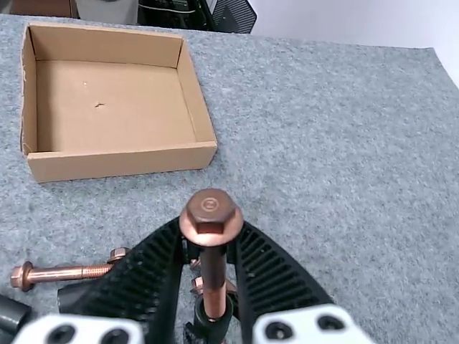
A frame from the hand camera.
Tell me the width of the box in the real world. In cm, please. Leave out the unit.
16.4
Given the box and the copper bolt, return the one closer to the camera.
copper bolt
